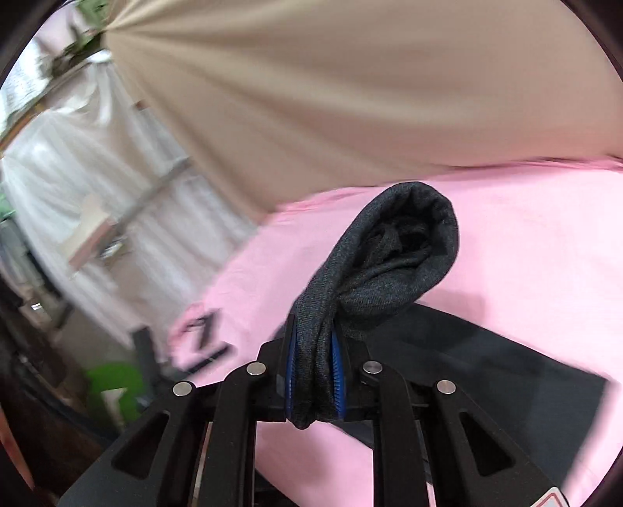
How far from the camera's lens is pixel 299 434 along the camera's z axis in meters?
0.28

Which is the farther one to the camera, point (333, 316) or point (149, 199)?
point (149, 199)

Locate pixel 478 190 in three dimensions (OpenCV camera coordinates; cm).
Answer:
(33.7, -14.2, 38.2)

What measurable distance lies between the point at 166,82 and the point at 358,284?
0.78 meters

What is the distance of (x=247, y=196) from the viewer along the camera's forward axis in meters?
0.90

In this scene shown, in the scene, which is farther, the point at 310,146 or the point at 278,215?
the point at 278,215

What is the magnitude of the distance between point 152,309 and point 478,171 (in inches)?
44.18

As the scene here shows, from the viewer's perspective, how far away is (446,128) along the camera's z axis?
33.3 cm

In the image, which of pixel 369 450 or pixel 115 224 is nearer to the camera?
pixel 369 450

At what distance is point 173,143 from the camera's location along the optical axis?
747mm

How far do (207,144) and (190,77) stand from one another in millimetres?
267

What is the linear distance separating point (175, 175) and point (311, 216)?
56.0 centimetres

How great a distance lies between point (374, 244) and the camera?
0.12m

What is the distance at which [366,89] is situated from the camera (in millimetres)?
330

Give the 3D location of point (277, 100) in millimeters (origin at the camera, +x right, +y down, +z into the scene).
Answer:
(-72, -350, 434)

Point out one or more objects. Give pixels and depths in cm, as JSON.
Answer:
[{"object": "dark grey pants", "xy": [389, 257], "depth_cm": 11.7}]

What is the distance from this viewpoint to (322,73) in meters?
0.33

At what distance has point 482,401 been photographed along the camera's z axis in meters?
0.17
